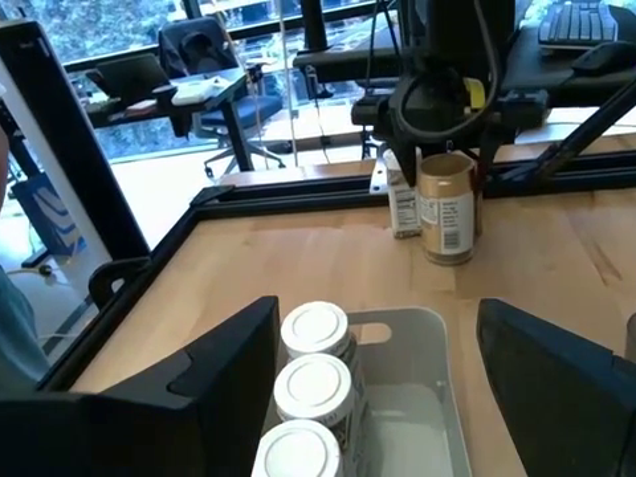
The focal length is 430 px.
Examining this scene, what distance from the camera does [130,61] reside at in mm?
2127

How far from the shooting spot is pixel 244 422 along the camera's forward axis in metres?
0.08

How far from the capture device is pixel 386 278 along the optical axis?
0.48 meters

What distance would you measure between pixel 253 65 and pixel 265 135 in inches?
19.06

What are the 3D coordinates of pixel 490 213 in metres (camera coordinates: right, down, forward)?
(0.224, -0.032, 0.548)

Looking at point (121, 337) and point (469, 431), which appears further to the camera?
point (121, 337)

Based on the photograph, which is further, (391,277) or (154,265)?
(154,265)

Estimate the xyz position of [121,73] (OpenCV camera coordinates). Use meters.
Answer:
(-0.966, -0.811, 2.128)

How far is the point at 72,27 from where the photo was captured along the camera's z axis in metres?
3.15

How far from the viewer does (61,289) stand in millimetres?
2304

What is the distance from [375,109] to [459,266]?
0.641 ft

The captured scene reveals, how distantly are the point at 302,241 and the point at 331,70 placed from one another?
20.91 inches

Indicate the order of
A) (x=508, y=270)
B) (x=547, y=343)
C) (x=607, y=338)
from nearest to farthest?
(x=547, y=343) → (x=607, y=338) → (x=508, y=270)

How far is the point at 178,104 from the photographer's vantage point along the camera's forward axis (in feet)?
6.03

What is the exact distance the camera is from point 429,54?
354 mm

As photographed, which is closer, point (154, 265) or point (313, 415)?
point (313, 415)

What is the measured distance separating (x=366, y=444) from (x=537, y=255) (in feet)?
0.94

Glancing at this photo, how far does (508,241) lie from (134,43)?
344.8 centimetres

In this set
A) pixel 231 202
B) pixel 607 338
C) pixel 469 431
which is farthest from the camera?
pixel 231 202

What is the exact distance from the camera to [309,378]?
0.25 meters

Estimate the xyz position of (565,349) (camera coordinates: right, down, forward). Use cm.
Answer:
(4.3, 1.9, 7.3)

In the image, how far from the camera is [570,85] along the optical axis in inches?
28.88

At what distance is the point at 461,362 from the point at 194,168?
9.883ft
